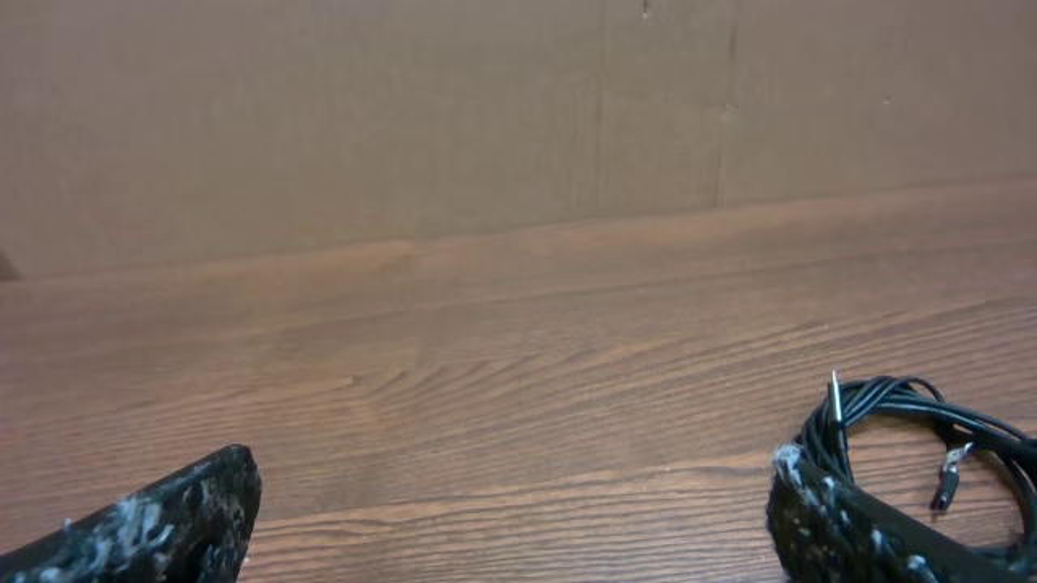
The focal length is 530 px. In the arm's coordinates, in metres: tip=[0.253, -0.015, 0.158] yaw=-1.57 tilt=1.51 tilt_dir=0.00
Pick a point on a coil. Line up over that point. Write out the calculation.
Coil: pixel (908, 402)
Where the gripper would land: below the image
Error right in the image ≈ 0.226 m
Error up in the image ≈ 0.175 m
Image right, in the arm's axes = (cos(yaw), sin(yaw)) = (cos(-1.57), sin(-1.57)) = (0.001, -1.000)
Image up, in the arm's axes = (-sin(yaw), cos(yaw)) = (1.000, 0.001)
Move = error right · image right + error up · image up = 0.226 · (0.001, -1.000) + 0.175 · (1.000, 0.001) = (0.175, -0.226) m
Goal = tip + move = (0.253, -0.015) + (0.175, -0.226) = (0.428, -0.241) m
Distance to move = √(0.175² + (-0.226)²) = 0.286 m
Lined up before the move (within 0.02 m)? 0.286 ≥ 0.02, so no
